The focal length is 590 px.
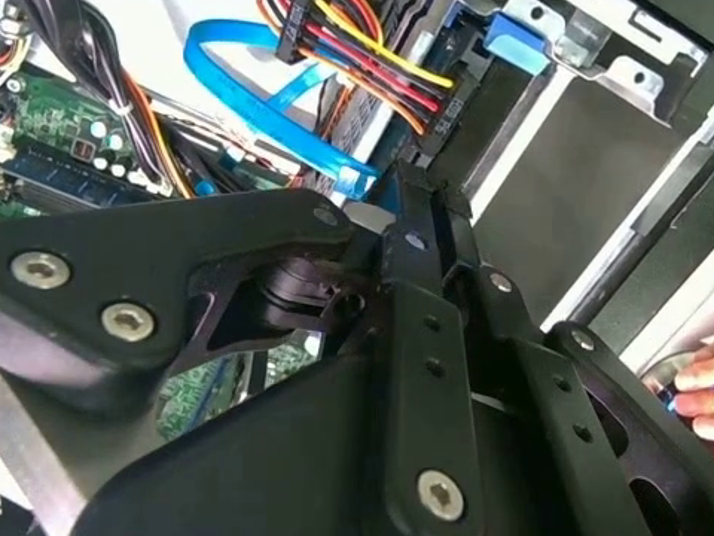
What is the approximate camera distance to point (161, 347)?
2.75 inches

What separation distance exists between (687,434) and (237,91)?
13.5 cm

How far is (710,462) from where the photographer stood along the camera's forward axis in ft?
0.313

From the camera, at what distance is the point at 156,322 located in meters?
0.072

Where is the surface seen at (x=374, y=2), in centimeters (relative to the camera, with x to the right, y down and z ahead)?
(0.8, -12.2, 26.4)

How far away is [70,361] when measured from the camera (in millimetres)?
65

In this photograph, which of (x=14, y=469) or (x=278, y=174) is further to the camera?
(x=278, y=174)

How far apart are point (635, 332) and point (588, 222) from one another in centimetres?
4.8

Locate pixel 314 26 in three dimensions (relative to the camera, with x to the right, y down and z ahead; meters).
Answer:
(-0.012, -0.067, 0.160)

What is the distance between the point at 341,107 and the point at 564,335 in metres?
0.159

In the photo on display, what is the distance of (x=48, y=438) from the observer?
0.066m

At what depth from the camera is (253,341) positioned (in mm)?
107

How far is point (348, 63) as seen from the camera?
161 mm

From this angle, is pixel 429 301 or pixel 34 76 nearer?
pixel 429 301

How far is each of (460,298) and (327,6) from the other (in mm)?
89

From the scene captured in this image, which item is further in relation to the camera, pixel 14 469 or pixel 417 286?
pixel 417 286

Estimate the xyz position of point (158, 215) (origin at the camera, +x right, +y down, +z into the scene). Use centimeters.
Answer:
(-2.9, -0.8, 8.9)

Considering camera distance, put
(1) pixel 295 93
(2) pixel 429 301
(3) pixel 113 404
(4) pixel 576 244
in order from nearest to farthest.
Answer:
(3) pixel 113 404 < (2) pixel 429 301 < (4) pixel 576 244 < (1) pixel 295 93

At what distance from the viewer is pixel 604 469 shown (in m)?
0.078

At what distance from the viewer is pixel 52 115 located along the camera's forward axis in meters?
0.302

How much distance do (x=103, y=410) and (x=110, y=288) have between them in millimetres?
14

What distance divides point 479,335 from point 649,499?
39 millimetres

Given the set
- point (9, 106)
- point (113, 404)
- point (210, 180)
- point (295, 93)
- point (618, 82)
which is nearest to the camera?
point (113, 404)
